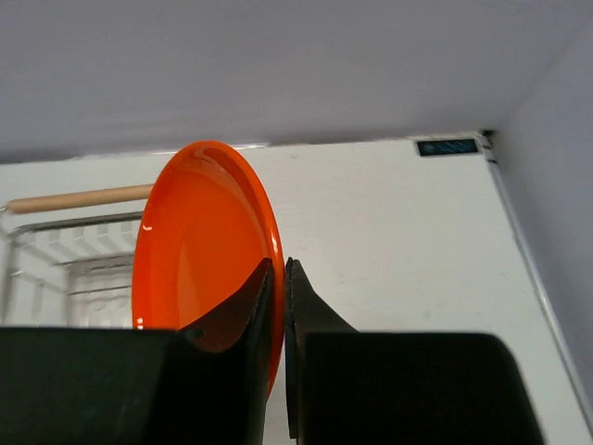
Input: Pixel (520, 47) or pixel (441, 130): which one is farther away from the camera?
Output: pixel (441, 130)
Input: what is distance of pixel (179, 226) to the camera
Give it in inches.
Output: approximately 8.6 in
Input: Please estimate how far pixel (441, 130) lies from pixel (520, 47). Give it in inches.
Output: approximately 6.5 in
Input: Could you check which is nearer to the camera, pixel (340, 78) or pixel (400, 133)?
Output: pixel (340, 78)
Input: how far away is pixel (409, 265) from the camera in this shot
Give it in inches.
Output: approximately 20.6 in
